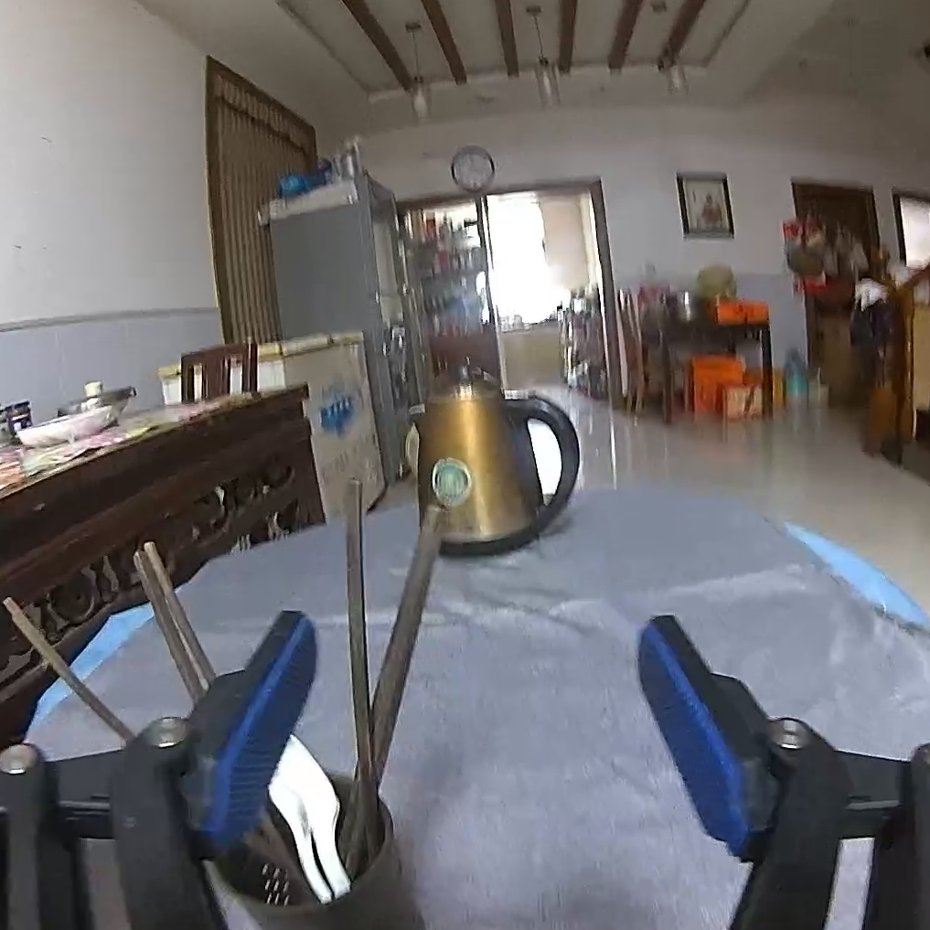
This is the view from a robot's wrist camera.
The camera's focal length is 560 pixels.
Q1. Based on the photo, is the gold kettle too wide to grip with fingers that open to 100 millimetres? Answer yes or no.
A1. Yes

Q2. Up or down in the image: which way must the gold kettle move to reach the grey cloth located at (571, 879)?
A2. Down

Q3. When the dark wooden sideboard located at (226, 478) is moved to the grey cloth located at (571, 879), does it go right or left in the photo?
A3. Right

